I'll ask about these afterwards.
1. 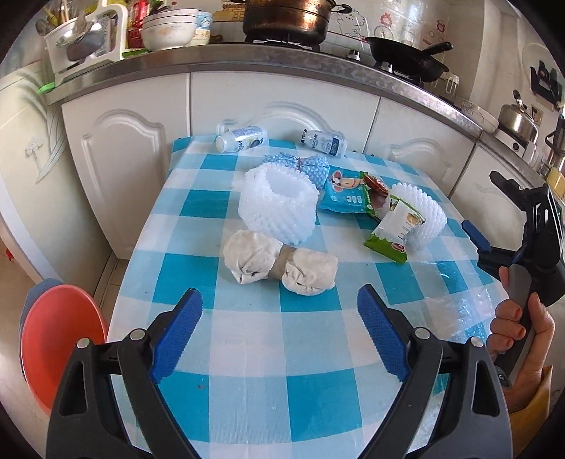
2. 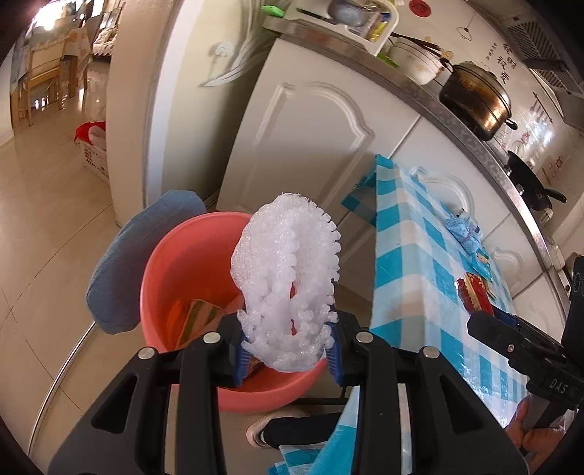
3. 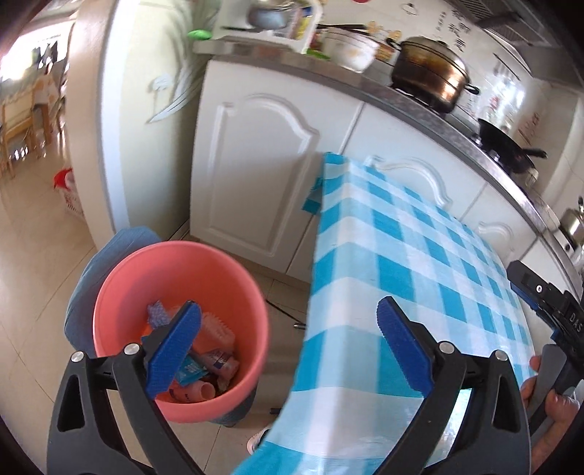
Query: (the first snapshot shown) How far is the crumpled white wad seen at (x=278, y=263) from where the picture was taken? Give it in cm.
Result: approx. 17.7 centimeters
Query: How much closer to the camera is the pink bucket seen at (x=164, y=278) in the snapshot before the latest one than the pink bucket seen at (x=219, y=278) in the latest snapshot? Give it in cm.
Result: 7.1 centimeters
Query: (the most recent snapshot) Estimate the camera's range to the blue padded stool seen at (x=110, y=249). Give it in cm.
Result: approx. 25.9 centimeters
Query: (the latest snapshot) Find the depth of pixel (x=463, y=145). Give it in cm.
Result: approx. 37.7 centimeters
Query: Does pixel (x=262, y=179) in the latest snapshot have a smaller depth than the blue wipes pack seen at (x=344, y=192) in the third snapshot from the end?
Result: no
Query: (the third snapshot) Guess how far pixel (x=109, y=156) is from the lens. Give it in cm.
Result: approx. 33.9 centimeters
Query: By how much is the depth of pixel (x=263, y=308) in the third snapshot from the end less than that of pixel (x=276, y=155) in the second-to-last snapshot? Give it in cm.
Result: 43.1 centimeters
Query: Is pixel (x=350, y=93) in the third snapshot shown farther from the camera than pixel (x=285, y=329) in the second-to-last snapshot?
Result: yes
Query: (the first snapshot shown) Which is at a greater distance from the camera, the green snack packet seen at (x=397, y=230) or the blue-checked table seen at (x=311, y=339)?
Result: the green snack packet
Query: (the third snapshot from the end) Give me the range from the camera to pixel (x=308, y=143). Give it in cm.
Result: approx. 42.2 centimeters
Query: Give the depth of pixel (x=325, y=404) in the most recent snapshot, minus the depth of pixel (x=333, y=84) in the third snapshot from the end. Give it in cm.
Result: -23.9 centimeters
